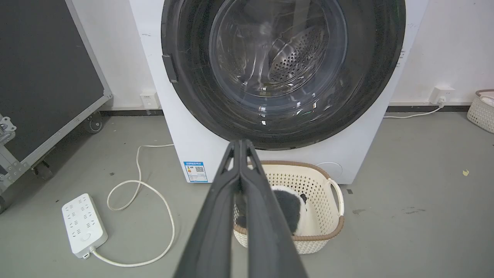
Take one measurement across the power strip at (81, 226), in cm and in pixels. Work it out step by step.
Physical span ≈ 10.6 cm
Opposite edges: (67, 233), (100, 219)
Apparent span = √((100 - 67)² + (233 - 219)²) = 36 px
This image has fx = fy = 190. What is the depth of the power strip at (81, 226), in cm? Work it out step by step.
Distance = focal length × physical span / apparent span = 190 × 10.6 / 36 = 55.9 cm
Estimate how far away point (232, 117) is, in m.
0.50
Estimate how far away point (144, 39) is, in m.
0.42
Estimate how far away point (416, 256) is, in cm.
49.9
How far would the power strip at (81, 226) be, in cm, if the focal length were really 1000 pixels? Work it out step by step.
Distance = focal length × physical span / apparent span = 1000 × 10.6 / 36 = 294.4 cm
